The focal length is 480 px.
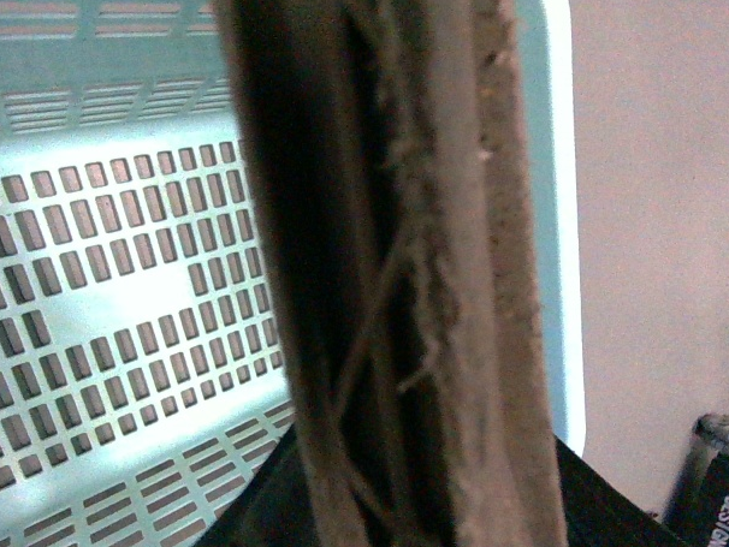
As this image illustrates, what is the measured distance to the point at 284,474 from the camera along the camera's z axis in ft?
0.237

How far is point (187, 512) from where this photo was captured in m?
0.266

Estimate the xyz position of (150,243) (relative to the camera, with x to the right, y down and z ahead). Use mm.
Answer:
(-130, -18, 291)

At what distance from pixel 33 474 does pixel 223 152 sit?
221mm

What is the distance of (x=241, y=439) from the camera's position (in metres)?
0.320

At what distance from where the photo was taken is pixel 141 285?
29.3 centimetres

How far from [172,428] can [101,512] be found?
61 millimetres

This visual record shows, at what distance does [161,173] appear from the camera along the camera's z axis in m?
0.285

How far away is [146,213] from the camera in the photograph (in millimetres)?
286

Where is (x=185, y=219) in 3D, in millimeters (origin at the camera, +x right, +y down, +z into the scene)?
(-111, -34, 298)

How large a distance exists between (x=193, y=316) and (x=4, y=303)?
4.01 inches

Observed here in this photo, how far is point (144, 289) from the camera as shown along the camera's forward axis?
0.295 m

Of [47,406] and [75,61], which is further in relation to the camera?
[47,406]

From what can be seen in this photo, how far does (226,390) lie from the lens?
0.334 metres

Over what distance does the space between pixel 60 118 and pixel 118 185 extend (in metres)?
0.053

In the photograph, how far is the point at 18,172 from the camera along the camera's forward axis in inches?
9.84

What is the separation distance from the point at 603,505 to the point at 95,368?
0.968 feet

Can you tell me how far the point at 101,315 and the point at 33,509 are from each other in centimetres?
11.7

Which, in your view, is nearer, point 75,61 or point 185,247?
point 75,61

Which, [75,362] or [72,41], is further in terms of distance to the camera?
[75,362]

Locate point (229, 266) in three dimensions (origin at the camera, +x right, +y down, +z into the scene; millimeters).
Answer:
(-91, -5, 321)
